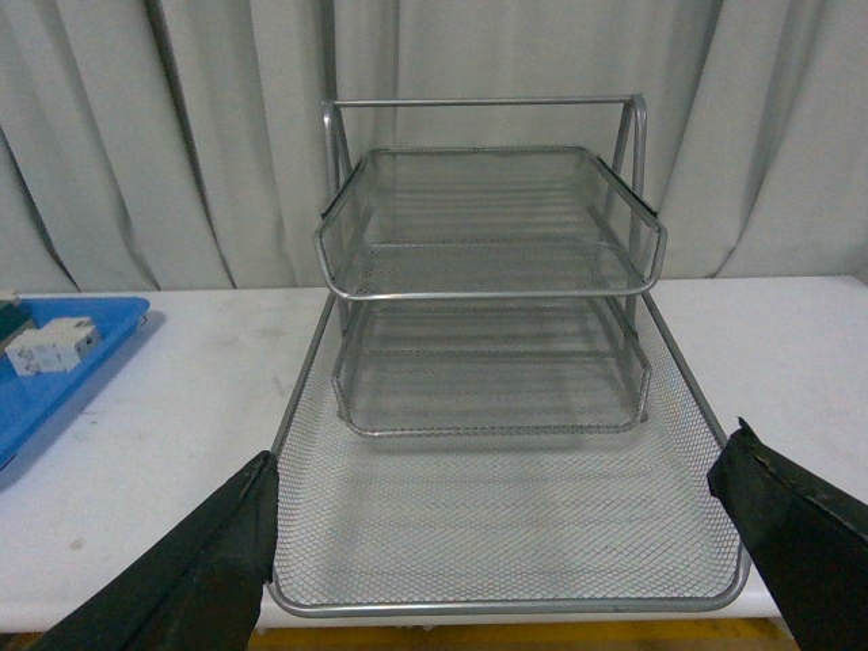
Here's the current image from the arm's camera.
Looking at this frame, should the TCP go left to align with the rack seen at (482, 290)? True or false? False
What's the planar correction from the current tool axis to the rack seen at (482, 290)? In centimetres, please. right: 2.5 / down: 9.9
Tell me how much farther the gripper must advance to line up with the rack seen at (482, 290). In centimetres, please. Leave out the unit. 27.5
